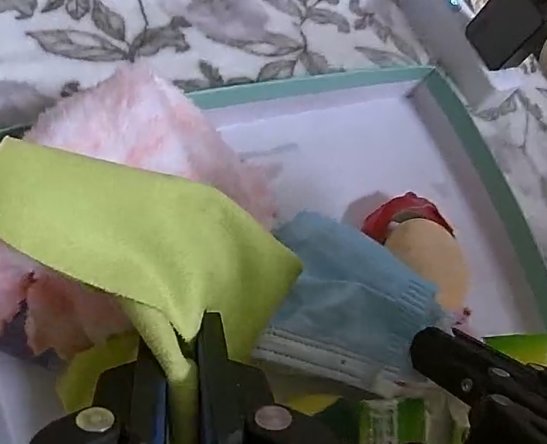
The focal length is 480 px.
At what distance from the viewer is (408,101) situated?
0.31m

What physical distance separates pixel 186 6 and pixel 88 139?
0.18 metres

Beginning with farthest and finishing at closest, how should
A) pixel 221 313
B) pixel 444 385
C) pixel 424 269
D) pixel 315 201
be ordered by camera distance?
pixel 315 201 > pixel 424 269 > pixel 444 385 > pixel 221 313

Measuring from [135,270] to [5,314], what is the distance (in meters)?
0.06

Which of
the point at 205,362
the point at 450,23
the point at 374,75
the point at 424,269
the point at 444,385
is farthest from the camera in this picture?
the point at 450,23

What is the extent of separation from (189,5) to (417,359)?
24.3cm

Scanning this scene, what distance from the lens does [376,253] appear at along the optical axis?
20.0 centimetres

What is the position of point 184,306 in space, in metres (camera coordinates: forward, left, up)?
(0.110, 0.021, -0.020)

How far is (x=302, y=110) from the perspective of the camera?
0.27 m

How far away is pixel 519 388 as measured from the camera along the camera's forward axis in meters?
0.14

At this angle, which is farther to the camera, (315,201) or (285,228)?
(315,201)

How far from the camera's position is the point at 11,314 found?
0.443ft

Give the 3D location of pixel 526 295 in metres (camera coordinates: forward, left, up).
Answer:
(0.264, -0.160, -0.046)

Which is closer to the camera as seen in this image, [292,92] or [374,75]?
[292,92]

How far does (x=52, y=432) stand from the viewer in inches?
2.69

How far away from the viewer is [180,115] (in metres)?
0.17

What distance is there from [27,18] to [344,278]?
22.7 cm

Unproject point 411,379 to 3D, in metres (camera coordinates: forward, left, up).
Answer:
(0.181, -0.058, -0.063)

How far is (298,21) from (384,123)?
92 mm

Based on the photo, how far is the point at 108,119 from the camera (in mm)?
144

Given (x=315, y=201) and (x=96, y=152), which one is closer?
(x=96, y=152)

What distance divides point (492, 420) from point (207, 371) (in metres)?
0.08

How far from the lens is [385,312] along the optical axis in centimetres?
18.8
